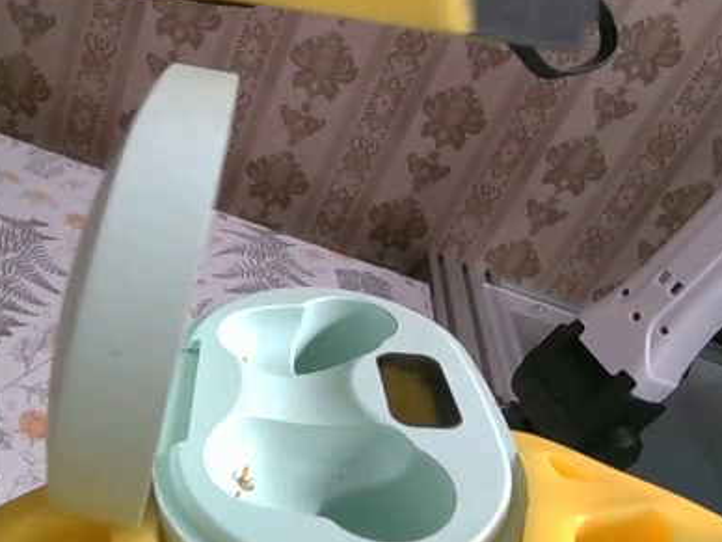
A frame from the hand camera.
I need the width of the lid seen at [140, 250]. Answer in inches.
I'd say 0.4 in.
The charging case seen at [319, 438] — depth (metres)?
The charging case seen at [319, 438] sits about 0.079 m away.
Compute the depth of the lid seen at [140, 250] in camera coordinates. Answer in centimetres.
Its depth is about 6.2 cm.
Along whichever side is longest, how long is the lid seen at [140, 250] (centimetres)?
It measures roughly 4.5 cm.
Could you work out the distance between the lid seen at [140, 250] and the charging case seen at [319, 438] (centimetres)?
My estimate is 3.2 cm.
